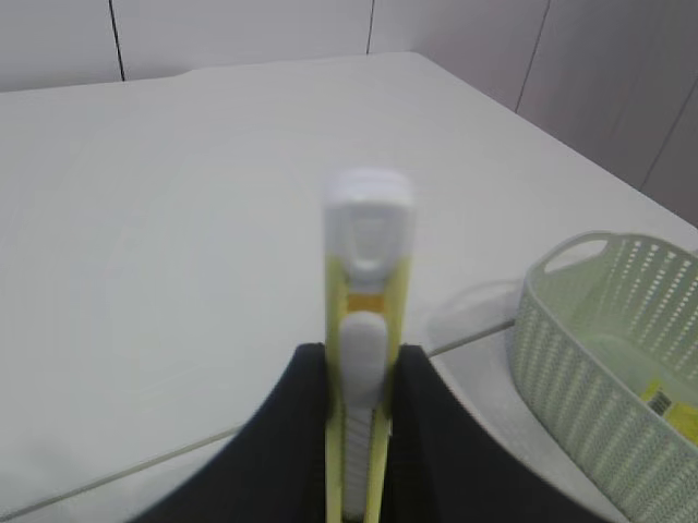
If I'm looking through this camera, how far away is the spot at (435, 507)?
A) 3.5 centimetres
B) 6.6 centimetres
B
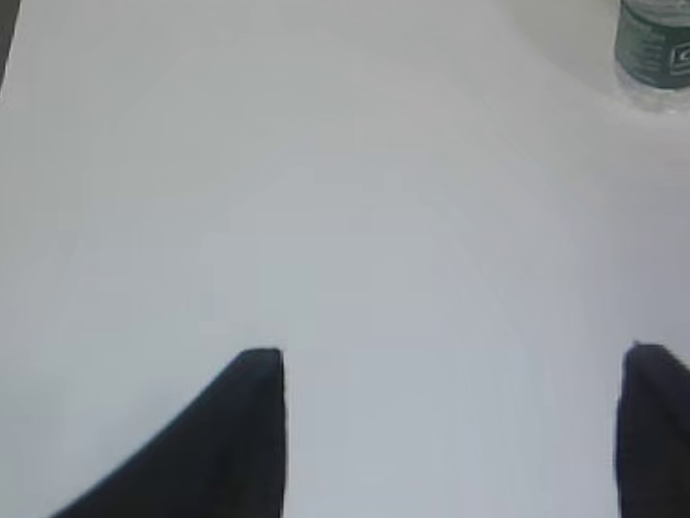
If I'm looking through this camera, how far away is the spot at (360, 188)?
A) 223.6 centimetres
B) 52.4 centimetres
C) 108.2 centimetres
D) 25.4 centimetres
B
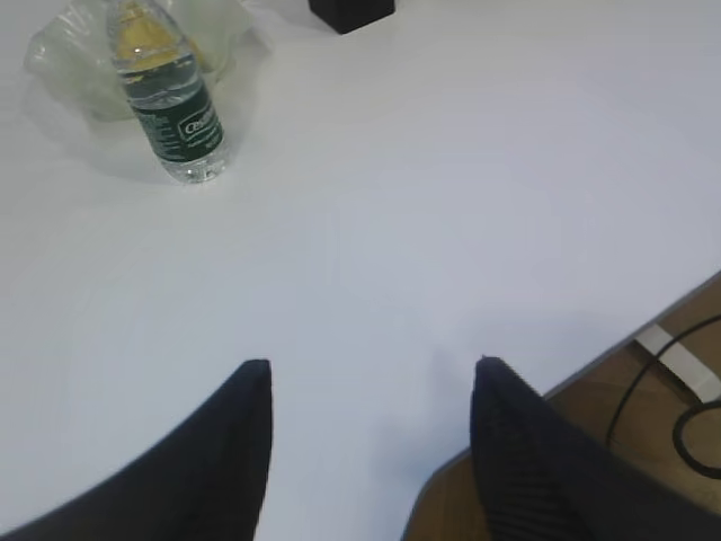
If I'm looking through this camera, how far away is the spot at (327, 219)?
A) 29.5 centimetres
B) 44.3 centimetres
B
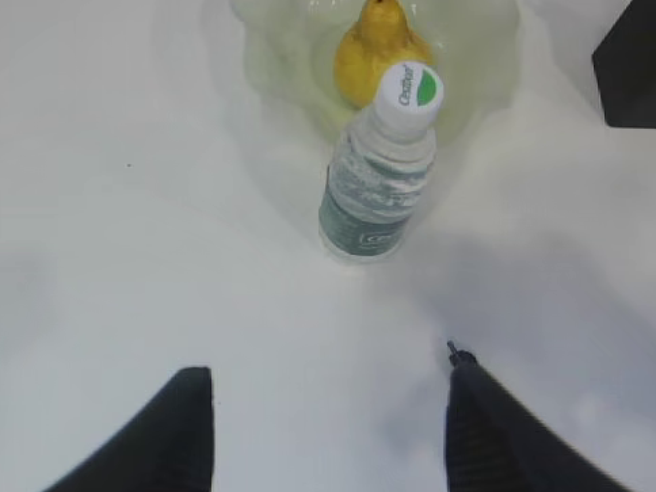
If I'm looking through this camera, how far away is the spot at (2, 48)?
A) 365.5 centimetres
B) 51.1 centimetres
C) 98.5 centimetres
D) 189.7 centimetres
B
